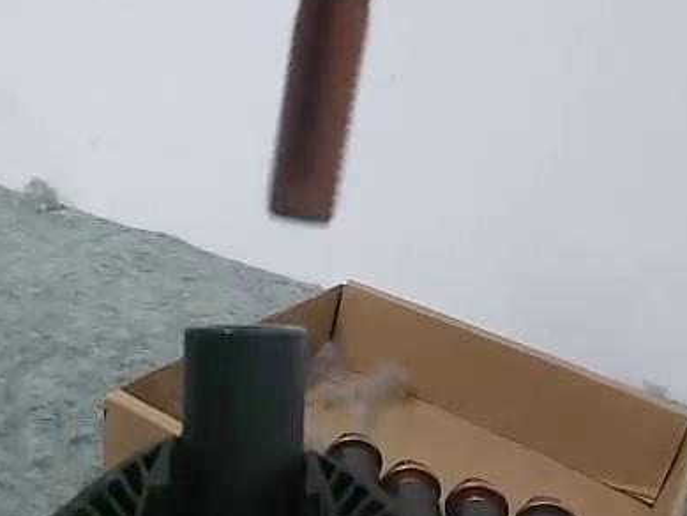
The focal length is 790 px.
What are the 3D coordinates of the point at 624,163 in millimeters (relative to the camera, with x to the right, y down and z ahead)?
(149, -50, 441)

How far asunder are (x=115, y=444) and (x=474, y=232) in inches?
11.07

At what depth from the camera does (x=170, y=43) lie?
0.525m

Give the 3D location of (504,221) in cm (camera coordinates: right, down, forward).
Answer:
(9.3, -2.1, 47.4)

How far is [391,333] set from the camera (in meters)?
0.394

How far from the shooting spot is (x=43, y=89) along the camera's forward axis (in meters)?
0.576

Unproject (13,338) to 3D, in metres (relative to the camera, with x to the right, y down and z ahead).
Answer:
(-0.155, 0.038, 0.364)

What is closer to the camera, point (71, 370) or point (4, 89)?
point (71, 370)

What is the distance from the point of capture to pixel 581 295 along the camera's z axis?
1.536ft

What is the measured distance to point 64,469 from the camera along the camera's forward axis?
0.275m

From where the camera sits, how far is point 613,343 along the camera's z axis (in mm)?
468

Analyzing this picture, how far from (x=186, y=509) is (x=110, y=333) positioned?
285mm

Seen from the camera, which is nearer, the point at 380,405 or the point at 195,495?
the point at 195,495

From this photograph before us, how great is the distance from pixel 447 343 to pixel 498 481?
0.069 metres

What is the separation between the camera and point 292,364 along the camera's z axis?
0.415 feet

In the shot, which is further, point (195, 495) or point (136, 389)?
point (136, 389)

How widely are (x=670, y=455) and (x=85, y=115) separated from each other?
1.430 feet

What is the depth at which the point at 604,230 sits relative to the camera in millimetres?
454

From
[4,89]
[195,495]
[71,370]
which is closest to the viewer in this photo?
[195,495]

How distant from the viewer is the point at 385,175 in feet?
1.617

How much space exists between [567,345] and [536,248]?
0.201ft

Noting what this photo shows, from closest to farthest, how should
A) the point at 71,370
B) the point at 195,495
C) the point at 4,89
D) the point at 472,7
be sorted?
the point at 195,495
the point at 71,370
the point at 472,7
the point at 4,89

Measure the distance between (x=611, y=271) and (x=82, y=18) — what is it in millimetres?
381
